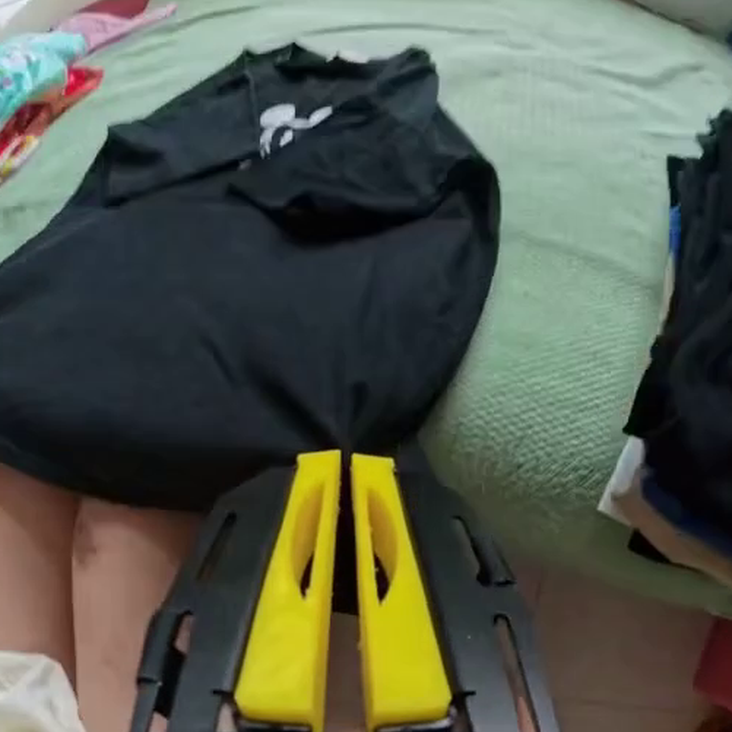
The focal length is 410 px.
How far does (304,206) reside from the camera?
0.361 m

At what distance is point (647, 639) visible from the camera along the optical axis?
51.8 cm

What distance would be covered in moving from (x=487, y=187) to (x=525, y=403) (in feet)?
0.628

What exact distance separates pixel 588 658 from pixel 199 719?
77.1 cm

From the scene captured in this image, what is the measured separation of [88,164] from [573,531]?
67.6 cm

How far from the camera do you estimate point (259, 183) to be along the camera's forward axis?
0.387 meters

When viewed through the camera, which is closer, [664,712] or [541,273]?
[541,273]

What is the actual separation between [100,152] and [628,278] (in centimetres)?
61.1

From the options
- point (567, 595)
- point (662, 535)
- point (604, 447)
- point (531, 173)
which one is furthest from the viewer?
point (567, 595)

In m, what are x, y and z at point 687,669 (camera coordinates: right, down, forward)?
(0.626, 0.517, 0.474)

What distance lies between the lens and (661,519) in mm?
184

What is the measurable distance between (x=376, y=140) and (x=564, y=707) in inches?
34.58

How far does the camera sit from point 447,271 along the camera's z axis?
30.9 cm

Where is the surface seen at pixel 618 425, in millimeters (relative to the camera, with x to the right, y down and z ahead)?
(181, 34, 259)

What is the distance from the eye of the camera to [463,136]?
38.5cm

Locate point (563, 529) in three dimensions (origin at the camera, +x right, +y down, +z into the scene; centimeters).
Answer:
(14.6, 11.2, 26.0)

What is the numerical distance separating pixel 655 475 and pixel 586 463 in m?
0.078

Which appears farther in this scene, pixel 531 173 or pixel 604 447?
pixel 531 173

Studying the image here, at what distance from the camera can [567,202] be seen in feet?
1.124

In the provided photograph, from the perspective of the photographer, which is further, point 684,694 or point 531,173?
point 684,694

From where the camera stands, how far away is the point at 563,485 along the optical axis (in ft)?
0.844

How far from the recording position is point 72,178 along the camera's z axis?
0.442 m

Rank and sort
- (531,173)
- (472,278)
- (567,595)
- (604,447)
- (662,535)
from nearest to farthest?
1. (662,535)
2. (604,447)
3. (472,278)
4. (531,173)
5. (567,595)
